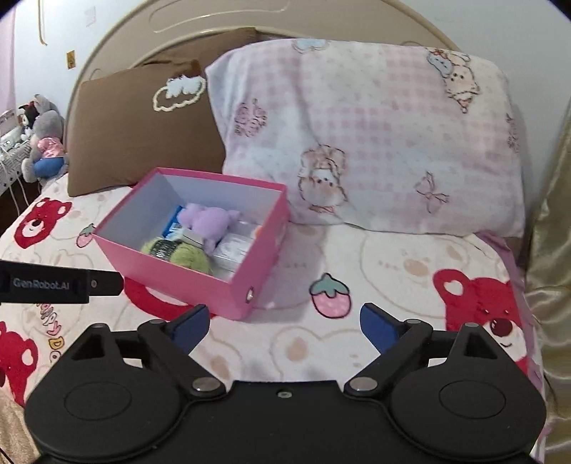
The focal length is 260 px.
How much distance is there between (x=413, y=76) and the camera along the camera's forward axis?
0.372m

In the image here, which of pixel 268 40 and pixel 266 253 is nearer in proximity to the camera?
pixel 266 253

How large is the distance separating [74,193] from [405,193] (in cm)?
89.2

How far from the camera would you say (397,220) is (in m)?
0.467

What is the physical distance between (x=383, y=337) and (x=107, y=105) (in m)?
0.834

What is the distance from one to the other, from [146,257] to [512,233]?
70.5 centimetres

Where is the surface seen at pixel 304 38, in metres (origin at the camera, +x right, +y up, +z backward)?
(0.042, 0.423, -0.414)

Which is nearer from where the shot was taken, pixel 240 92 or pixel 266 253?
pixel 266 253

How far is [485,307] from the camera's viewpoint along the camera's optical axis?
34.6 centimetres

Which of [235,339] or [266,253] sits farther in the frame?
[266,253]

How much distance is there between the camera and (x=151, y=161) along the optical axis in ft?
1.913

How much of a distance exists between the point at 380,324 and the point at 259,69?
491mm

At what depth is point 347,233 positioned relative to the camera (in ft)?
1.587

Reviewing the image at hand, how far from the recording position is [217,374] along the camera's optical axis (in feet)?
1.037

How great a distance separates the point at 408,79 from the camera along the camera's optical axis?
377mm

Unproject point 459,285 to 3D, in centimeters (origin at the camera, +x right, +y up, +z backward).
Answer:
(30.3, -6.6, -38.6)

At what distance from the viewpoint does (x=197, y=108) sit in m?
0.512

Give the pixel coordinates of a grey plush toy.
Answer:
(44,143)
